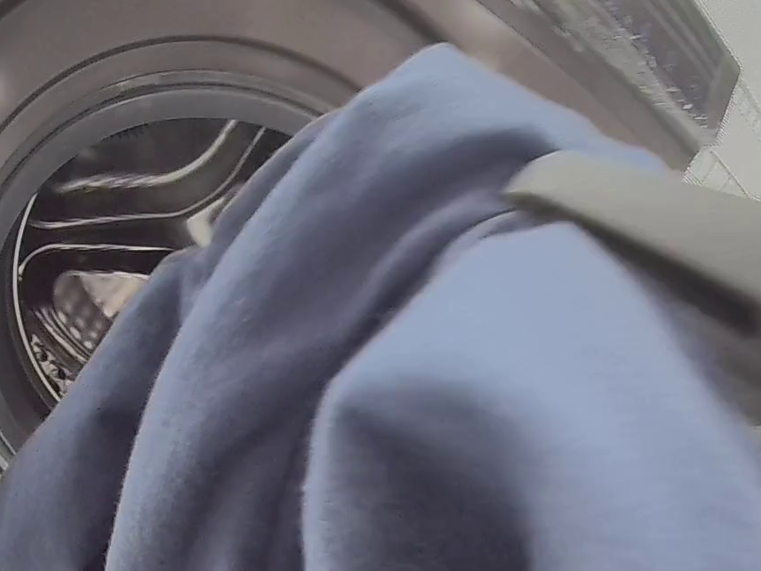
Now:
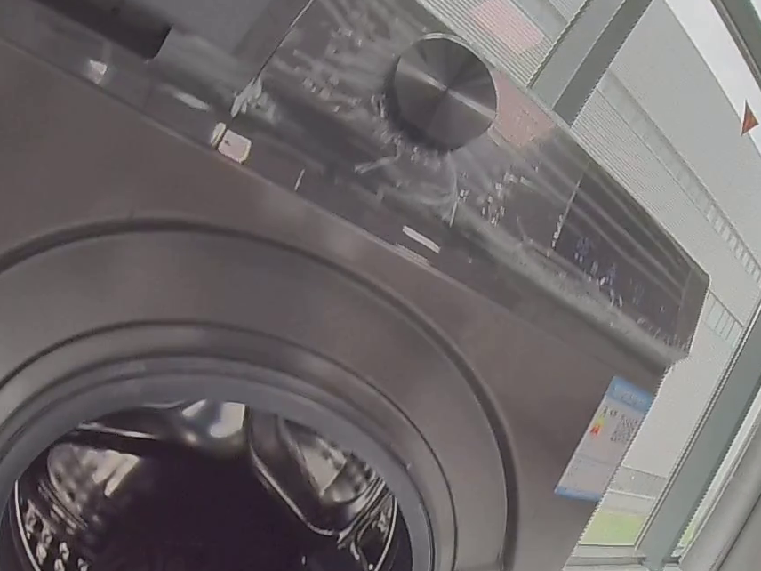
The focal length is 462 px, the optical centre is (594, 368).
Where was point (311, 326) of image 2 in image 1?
[333, 44]
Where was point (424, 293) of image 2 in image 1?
[452, 18]
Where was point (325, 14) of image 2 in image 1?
out of view
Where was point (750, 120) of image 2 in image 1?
out of view
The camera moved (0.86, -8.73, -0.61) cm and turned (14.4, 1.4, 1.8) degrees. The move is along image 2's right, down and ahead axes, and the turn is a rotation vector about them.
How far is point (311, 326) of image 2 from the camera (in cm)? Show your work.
In image 1: (333, 44)
Lens distortion: too large to triangulate
Depth by eye ≈ 22.2 cm
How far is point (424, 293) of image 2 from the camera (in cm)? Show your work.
In image 1: (452, 18)
Lens distortion: too large to triangulate
Depth by eye ≈ 25.1 cm
